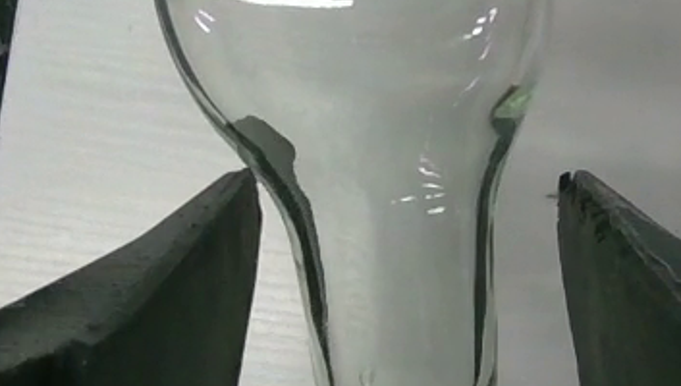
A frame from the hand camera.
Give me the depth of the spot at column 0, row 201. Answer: Around 25 cm.
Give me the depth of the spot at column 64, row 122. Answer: Around 24 cm.
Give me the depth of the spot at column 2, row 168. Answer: Around 25 cm.
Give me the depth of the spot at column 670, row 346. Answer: Around 8 cm.
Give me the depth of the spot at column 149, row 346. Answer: Around 9 cm.
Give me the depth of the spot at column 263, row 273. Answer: Around 23 cm.
